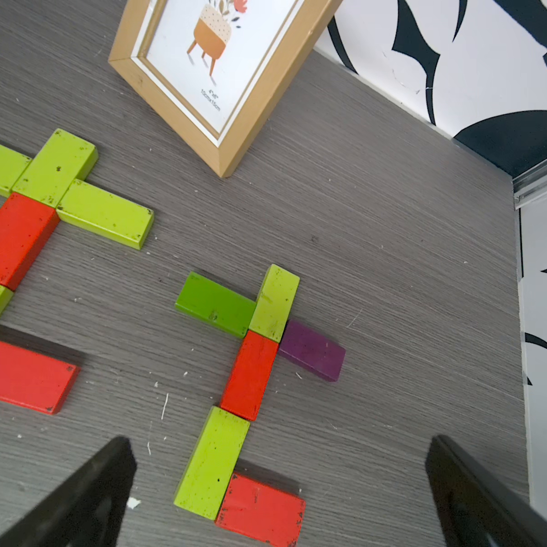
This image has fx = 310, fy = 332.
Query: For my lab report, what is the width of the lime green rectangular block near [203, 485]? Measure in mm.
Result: About 30 millimeters, judging by the image.
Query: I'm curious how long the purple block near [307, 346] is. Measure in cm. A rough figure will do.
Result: It measures roughly 6 centimeters.
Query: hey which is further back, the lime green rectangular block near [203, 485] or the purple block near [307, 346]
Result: Probably the purple block.
